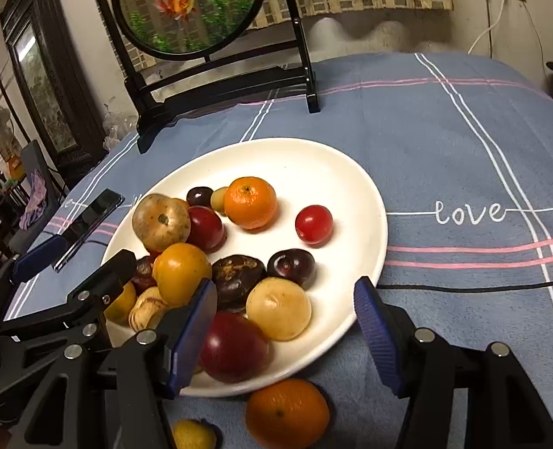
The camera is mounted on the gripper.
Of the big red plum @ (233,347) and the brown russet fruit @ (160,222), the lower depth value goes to the big red plum.
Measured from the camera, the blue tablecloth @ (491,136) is 229 mm away.
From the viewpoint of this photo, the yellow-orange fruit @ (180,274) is 161 mm away.
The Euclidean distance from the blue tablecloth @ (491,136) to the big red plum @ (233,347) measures 326 mm.
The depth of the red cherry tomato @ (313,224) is 196 mm.
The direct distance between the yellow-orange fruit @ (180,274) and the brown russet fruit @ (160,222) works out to 49 mm.
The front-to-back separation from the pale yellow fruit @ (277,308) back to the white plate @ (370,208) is 42 mm.
